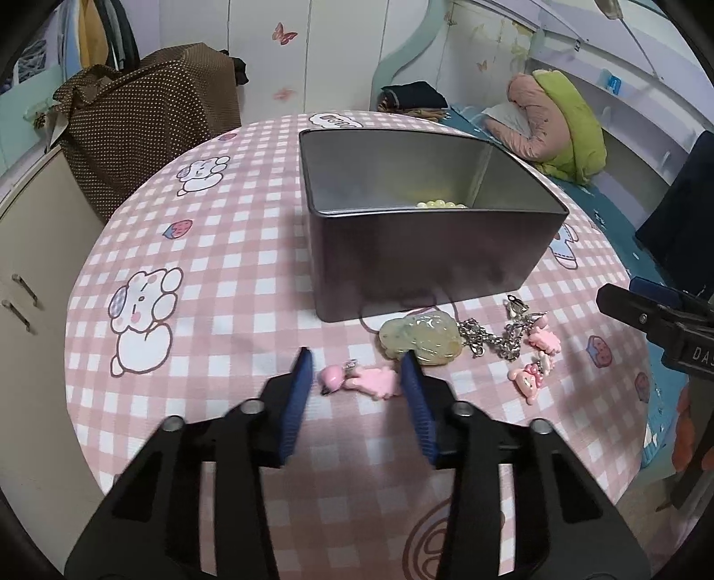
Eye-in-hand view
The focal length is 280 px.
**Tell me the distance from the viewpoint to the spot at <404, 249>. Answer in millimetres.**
About 114 millimeters

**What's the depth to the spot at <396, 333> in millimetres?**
About 134 millimeters

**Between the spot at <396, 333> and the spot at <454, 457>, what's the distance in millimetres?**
About 76 millimeters

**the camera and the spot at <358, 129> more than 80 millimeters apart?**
Yes

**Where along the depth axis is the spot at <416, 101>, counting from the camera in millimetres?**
About 1125 millimeters

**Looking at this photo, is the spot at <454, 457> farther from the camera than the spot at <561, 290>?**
No

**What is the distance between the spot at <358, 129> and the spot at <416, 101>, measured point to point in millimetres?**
About 1312 millimeters

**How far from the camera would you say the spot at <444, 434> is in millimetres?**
About 68 millimeters

